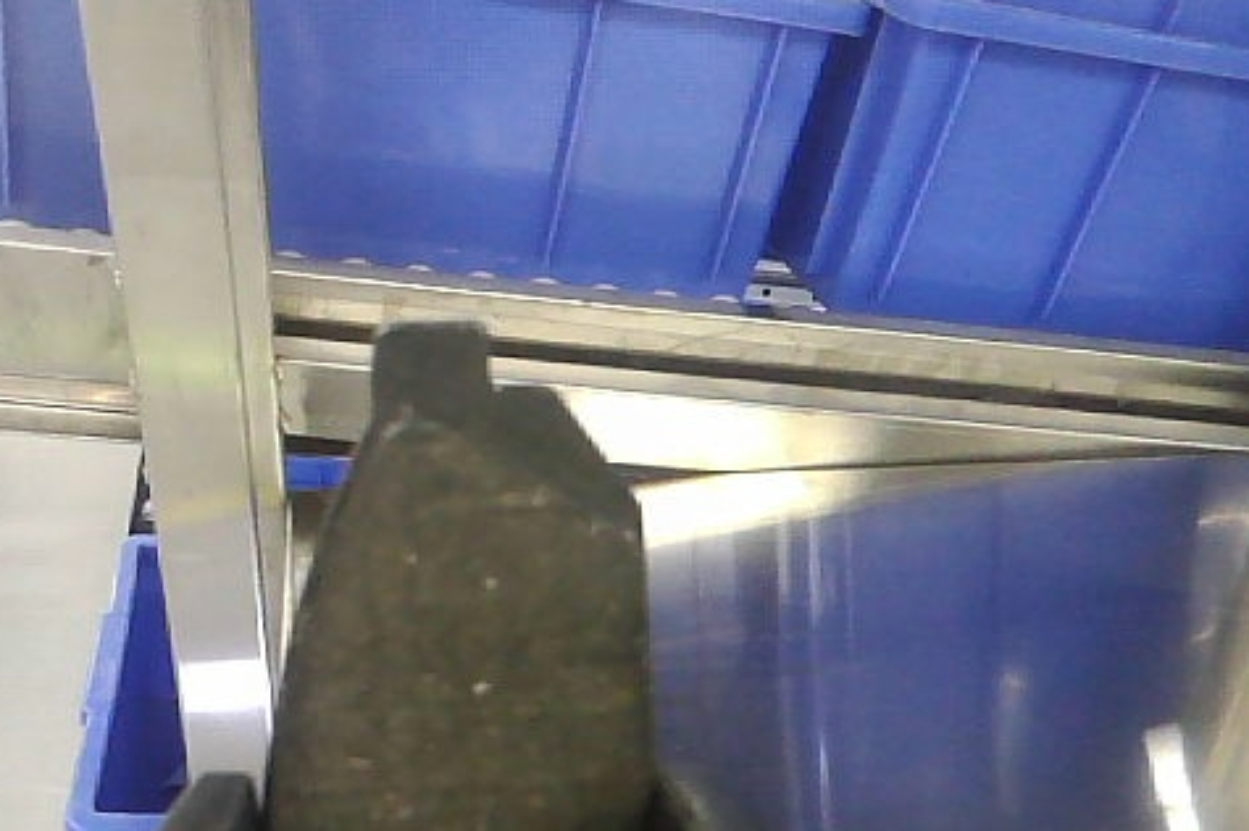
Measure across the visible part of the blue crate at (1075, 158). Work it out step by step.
True size ≈ 16.5 cm
Edge pixels: (1041, 326), (1103, 25)
Size in the image = sqrt((1103 - 1041)^2 + (326 - 25)^2) = 307 px
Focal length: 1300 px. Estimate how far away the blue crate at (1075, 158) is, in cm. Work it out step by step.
Distance from the camera = focal length * true size / size in the image = 1300 * 16.5 / 307 = 69.9 cm
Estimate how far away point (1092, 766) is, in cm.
48.1
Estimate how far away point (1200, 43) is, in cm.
65.7
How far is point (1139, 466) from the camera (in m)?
0.679
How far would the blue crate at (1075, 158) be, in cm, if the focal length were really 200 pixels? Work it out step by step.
Distance from the camera = focal length * true size / size in the image = 200 * 16.5 / 307 = 10.7 cm
